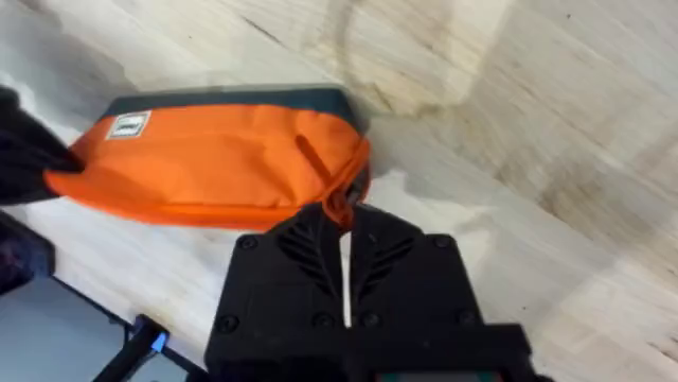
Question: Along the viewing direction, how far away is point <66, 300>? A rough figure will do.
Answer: 194 cm or so.

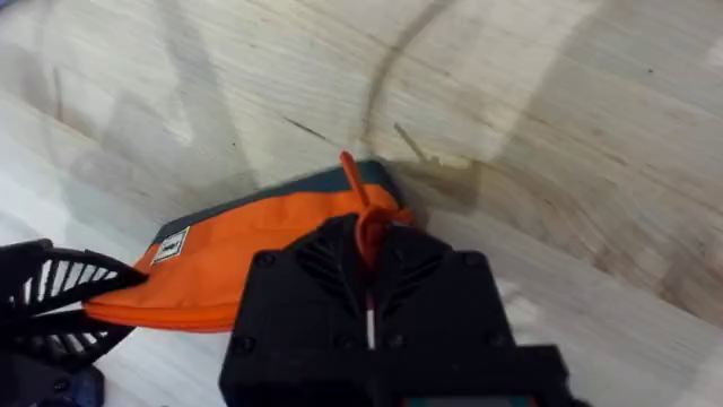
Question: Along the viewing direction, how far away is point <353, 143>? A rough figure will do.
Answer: 25 cm or so.

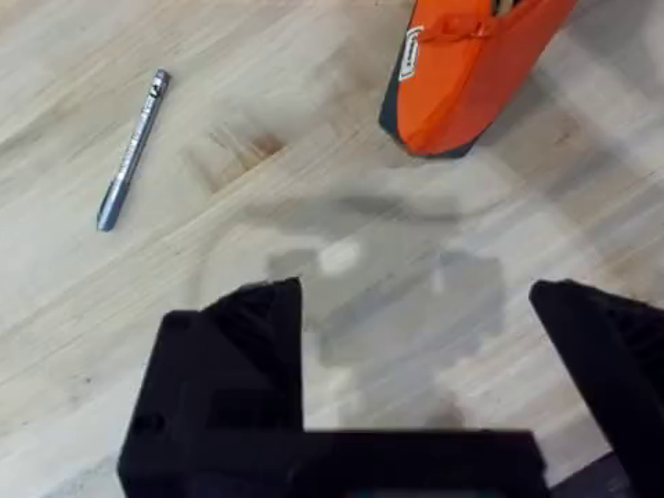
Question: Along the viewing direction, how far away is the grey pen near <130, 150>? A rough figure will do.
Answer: 42 cm or so.

